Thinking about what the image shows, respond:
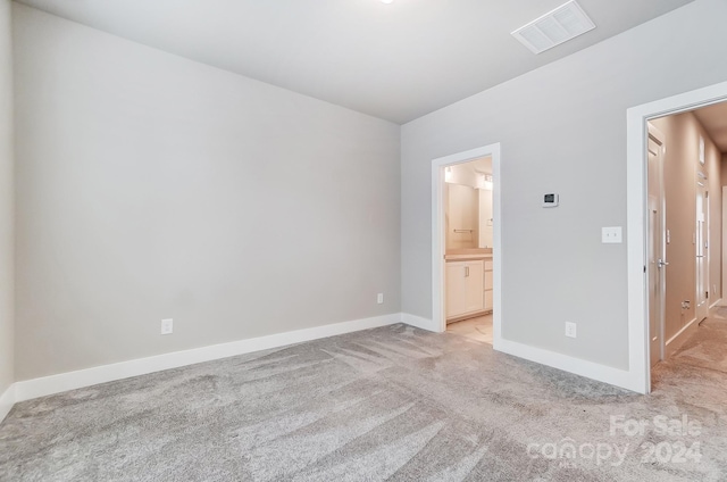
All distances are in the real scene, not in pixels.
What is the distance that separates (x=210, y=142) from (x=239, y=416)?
90.0 inches

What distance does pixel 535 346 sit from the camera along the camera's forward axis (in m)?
2.98

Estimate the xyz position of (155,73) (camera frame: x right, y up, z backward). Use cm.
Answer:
(-174, 140, -271)

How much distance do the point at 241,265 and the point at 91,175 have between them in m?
1.33

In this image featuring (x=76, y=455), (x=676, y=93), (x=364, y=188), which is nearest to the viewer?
(x=76, y=455)

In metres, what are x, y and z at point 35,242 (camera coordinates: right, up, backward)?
(-2.29, -0.01, -2.28)

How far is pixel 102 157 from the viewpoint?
8.20ft

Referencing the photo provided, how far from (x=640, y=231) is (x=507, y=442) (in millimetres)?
1784

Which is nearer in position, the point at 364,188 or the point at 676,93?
the point at 676,93

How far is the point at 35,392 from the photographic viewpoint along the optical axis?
2.26 meters

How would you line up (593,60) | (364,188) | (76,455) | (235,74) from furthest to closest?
(364,188) > (235,74) > (593,60) > (76,455)

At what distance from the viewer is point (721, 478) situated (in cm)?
148

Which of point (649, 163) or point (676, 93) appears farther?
point (649, 163)

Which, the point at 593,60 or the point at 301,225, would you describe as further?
the point at 301,225

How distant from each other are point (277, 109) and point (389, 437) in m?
3.08

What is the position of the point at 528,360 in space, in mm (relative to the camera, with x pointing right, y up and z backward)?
(1516, -1099, -2984)

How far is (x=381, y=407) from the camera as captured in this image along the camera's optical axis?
2.14 metres

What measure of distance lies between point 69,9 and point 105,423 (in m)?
2.76

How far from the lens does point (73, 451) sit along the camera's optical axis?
5.54ft

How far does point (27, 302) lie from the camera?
2.26 metres

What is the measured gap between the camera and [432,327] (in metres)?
3.98

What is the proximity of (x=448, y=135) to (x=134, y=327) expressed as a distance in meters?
3.60

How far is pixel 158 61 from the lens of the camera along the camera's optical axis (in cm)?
272
